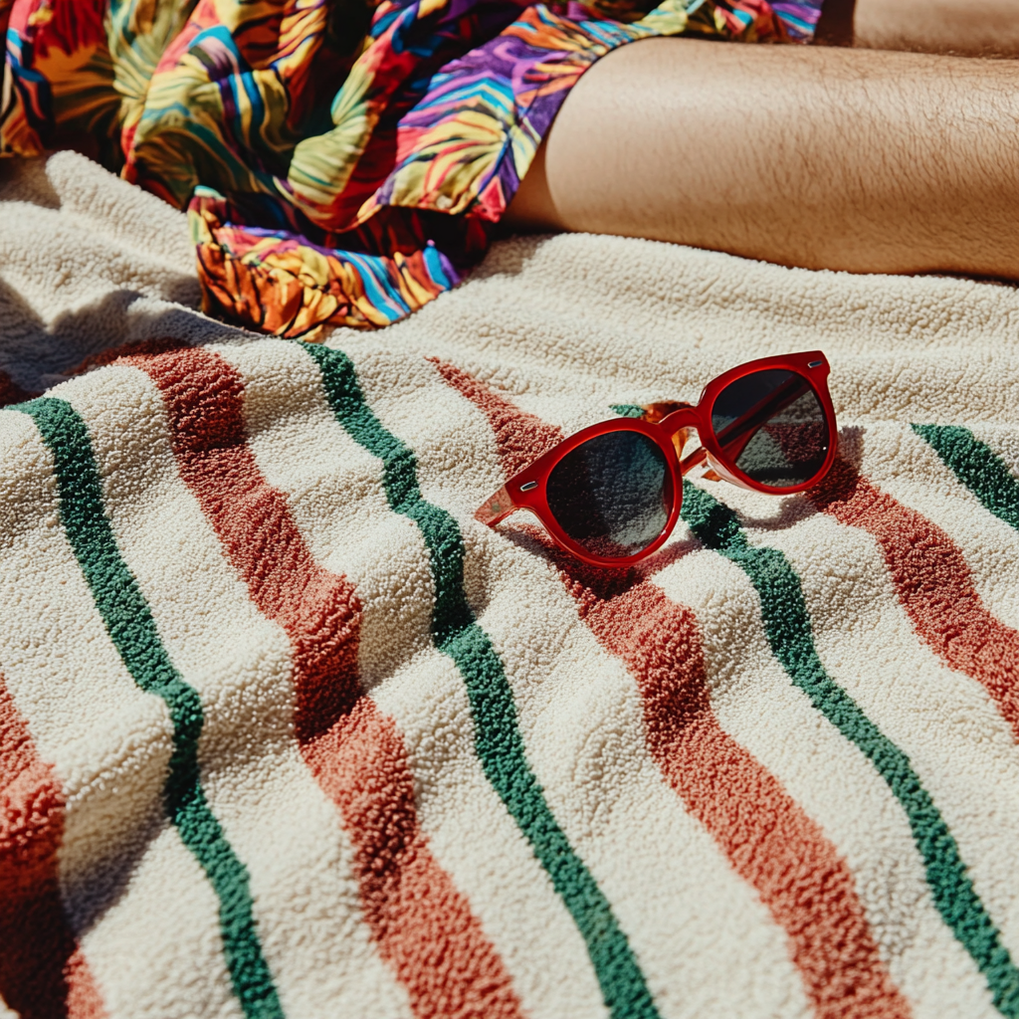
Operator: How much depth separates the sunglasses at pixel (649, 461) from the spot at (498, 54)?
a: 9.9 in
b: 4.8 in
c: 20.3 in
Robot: b: 4.8 in
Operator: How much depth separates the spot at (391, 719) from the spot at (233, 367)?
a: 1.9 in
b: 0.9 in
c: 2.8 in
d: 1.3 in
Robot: c: 2.8 in
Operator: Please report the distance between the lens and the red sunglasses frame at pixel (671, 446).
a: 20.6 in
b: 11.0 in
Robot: a: 20.6 in
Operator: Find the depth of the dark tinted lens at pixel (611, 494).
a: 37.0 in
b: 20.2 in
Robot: b: 20.2 in
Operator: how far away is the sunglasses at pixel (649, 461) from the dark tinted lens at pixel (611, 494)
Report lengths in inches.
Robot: 0.8 in
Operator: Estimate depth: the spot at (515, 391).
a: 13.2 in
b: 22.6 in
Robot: b: 22.6 in
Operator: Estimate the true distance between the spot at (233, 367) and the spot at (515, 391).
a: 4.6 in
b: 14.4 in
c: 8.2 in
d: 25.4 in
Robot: a: 4.6 in
